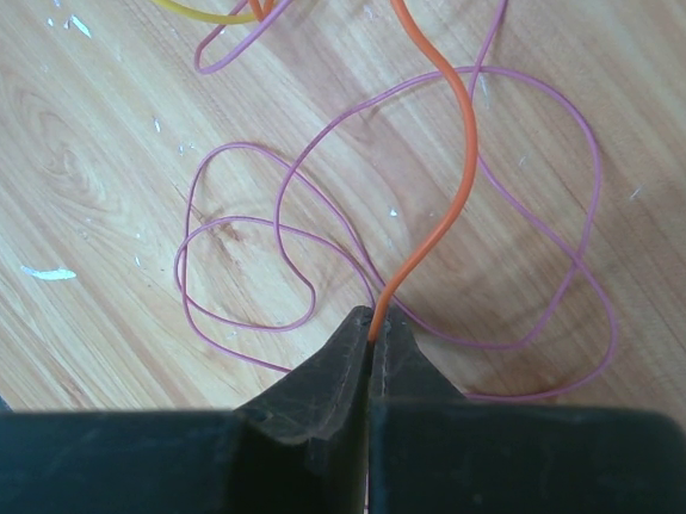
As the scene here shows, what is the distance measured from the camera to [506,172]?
0.393ft

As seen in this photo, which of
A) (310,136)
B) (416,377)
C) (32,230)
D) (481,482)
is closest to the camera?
(481,482)

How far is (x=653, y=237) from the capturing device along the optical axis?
109 millimetres

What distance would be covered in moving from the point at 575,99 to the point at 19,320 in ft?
0.837

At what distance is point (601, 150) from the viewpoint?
0.355 feet

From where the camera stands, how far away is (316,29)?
13.0 centimetres

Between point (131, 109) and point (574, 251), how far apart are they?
140mm

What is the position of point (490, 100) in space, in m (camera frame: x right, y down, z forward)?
(0.034, -0.036, 0.116)

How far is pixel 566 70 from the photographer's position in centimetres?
10.6

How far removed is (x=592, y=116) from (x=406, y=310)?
0.071m

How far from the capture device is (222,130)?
15.6 cm

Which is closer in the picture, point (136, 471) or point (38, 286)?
point (136, 471)

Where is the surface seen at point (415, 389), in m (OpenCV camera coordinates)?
(0.012, 0.022, 0.085)

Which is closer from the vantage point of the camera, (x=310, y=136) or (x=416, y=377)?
(x=416, y=377)

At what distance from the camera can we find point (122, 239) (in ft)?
0.641

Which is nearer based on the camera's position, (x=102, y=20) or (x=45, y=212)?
(x=102, y=20)

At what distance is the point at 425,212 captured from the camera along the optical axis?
0.134 metres

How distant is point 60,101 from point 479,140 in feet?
0.479

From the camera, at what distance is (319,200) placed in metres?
0.149

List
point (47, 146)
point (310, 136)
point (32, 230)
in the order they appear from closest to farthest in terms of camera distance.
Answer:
point (310, 136) → point (47, 146) → point (32, 230)

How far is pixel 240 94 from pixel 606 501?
141mm

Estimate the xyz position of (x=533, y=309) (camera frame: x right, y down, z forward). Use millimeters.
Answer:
(50, 14, 129)

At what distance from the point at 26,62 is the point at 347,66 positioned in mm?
123
